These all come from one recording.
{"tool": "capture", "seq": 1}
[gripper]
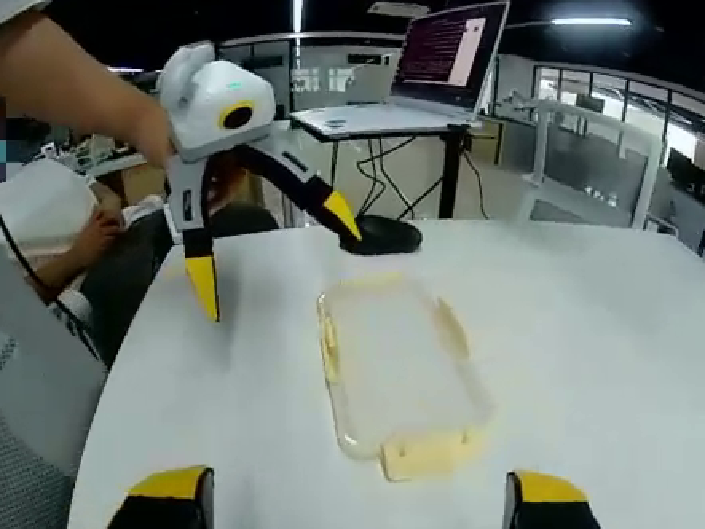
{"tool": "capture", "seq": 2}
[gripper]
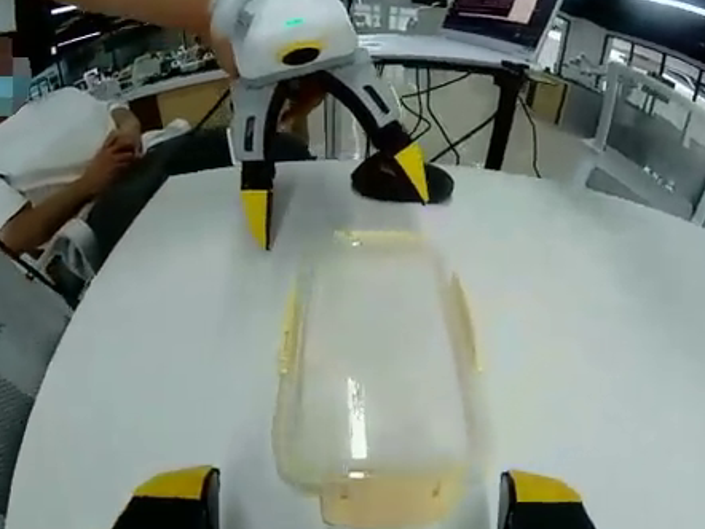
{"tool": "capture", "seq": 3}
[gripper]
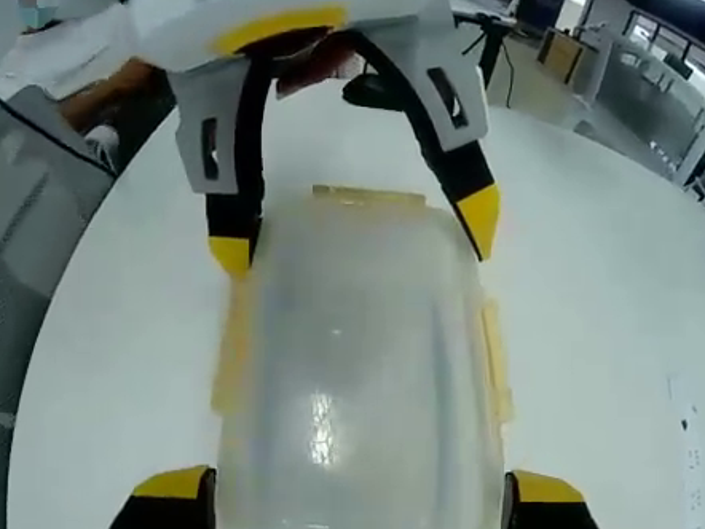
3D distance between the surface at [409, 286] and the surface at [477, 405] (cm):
7
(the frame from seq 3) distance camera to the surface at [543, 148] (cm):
40
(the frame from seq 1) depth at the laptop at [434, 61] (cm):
56
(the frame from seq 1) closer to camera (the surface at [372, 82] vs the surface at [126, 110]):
surface at [126, 110]
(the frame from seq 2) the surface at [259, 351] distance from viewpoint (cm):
19
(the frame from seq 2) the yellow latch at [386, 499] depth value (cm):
12
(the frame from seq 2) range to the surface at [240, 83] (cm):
21
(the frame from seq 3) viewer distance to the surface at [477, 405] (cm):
16
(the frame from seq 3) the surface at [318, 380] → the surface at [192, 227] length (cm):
18
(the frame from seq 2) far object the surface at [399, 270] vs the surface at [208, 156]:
surface at [208, 156]
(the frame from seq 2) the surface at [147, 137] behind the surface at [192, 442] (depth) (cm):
56
